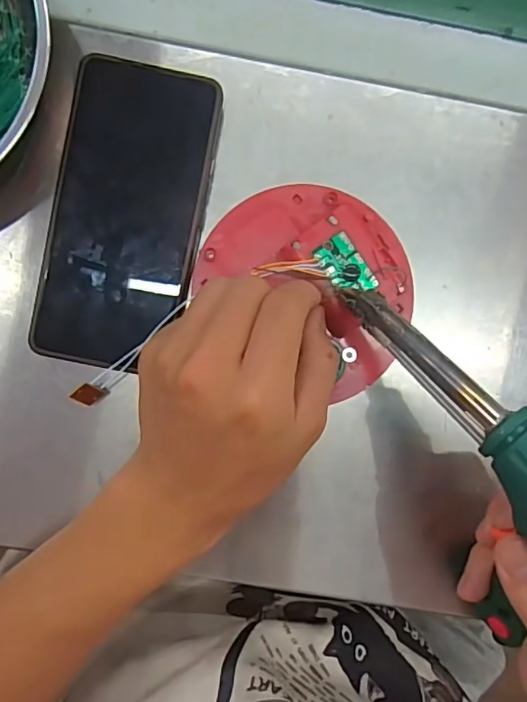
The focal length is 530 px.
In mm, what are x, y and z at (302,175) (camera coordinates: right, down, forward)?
(22, -100, 301)

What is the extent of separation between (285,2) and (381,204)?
5.07 inches

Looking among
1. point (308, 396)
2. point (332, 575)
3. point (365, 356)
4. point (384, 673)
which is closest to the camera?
point (308, 396)

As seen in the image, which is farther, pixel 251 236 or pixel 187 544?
pixel 251 236

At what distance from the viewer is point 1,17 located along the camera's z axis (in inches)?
11.45

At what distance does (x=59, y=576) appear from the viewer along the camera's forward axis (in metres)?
0.252

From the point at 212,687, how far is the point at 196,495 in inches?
4.65

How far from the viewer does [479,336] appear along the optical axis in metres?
0.306

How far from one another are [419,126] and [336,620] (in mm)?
317

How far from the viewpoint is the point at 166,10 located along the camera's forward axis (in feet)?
0.983

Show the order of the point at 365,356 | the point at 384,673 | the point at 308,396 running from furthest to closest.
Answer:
the point at 384,673 > the point at 365,356 > the point at 308,396

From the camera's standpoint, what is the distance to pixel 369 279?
28.0cm

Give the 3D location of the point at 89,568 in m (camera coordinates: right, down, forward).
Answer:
(-0.083, 0.104, 0.252)

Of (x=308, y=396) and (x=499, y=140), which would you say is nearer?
(x=308, y=396)

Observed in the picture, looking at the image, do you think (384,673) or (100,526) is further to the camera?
(384,673)

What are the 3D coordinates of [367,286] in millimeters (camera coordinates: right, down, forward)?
(55, -34, 281)

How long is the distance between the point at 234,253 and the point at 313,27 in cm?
14.0

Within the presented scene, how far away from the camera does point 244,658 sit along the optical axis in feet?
0.948

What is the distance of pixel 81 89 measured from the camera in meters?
0.285

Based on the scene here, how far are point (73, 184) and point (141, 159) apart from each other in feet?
0.128

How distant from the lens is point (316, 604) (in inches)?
14.47

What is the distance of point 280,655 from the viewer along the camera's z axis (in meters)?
0.319

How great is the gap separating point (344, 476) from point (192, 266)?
385mm
